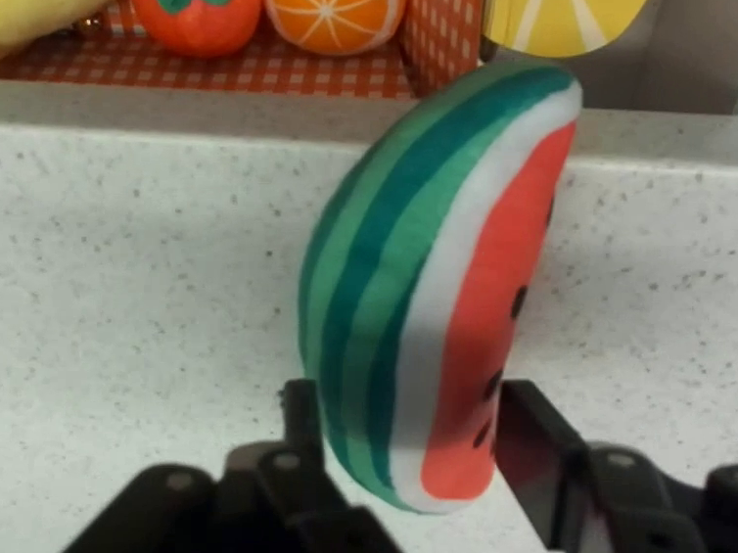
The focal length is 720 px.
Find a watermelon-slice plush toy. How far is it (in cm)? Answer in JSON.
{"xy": [432, 227], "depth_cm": 14.2}
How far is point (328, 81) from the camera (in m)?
0.283
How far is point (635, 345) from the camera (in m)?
0.204
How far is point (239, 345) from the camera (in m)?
0.231
